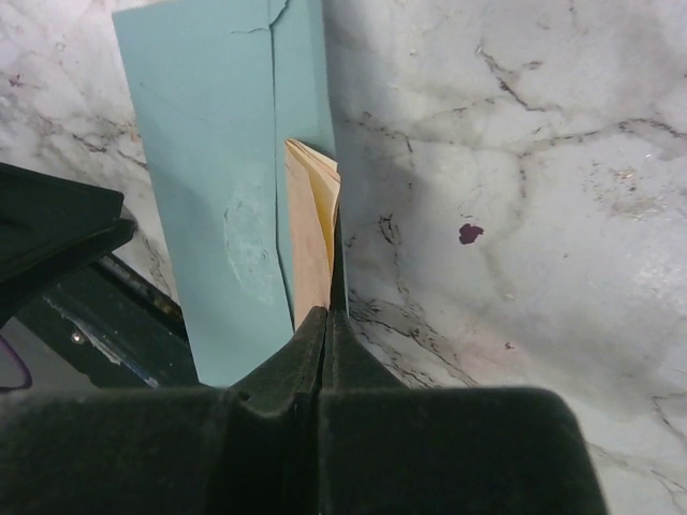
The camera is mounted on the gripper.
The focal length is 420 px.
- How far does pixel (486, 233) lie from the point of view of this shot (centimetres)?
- 15.8 cm
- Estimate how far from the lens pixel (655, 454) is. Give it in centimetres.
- 15.8 cm
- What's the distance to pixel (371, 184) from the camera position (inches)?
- 6.8 in
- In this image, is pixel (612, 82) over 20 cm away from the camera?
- Nope
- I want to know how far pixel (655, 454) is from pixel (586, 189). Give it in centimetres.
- 10.7 cm
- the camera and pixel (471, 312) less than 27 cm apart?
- Yep
